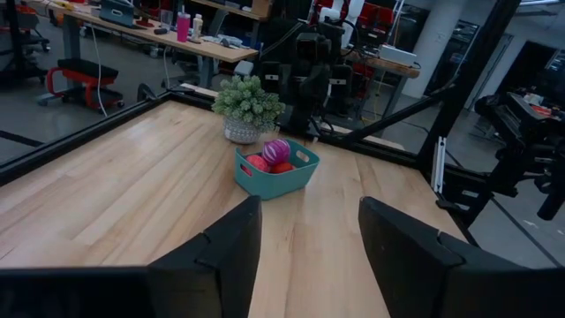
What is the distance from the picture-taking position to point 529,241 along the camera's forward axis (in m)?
2.449

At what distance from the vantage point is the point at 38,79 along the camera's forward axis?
2.648 meters

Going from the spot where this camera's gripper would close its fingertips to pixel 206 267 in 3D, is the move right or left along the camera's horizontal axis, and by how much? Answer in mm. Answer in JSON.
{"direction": "left", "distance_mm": 26}

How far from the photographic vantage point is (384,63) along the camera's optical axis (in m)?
2.349

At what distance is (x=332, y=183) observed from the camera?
0.605m

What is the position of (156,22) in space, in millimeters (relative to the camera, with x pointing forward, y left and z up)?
(2258, 1018, 1111)

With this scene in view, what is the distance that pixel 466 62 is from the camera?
67.6cm

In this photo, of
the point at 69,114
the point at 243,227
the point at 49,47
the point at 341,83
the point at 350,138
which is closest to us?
the point at 243,227

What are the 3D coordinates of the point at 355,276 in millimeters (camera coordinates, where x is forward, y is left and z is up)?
(389, -97, -157)

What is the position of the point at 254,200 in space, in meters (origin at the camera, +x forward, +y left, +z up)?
(0.102, 0.011, -0.014)

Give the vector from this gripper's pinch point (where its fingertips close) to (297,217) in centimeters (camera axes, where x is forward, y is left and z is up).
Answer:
(36.0, -1.0, -7.2)

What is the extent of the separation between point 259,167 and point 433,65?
515.1 centimetres

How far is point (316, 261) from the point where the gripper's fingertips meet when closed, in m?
0.313

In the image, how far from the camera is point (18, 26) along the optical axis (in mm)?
2360

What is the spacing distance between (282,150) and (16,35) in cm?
305.7

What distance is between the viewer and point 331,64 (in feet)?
1.970

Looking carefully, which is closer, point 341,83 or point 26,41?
point 341,83

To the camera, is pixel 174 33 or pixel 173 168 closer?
pixel 173 168

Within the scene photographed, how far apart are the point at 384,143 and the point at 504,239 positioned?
7.274 ft

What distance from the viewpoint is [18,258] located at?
29.0 centimetres

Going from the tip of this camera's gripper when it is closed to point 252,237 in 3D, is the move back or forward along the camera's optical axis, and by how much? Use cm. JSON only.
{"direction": "back", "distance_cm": 2.1}

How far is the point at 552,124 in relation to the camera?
0.662 meters

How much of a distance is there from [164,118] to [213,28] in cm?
297.4

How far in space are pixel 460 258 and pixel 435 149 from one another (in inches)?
30.90

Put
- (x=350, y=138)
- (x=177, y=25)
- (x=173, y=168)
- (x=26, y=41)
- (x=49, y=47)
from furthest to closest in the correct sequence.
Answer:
(x=49, y=47), (x=26, y=41), (x=177, y=25), (x=350, y=138), (x=173, y=168)

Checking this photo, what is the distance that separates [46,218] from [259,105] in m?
0.395

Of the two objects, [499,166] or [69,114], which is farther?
[69,114]
